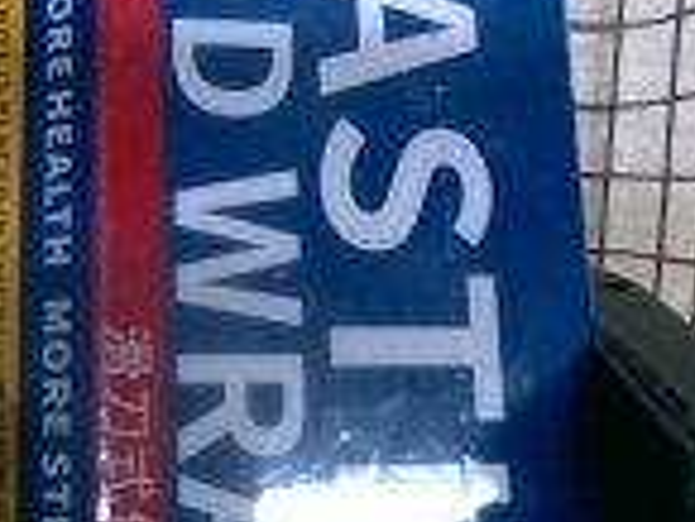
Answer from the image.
what is distance of the spot at (203,500) to the camera 68 mm
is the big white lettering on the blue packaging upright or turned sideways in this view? turned sideways
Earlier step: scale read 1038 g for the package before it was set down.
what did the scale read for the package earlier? 1038 g
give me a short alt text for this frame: Close-up of blue packaging with large white letters and a red stripe, with a wire grid behind it.
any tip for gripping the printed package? grip gently, don't crush it
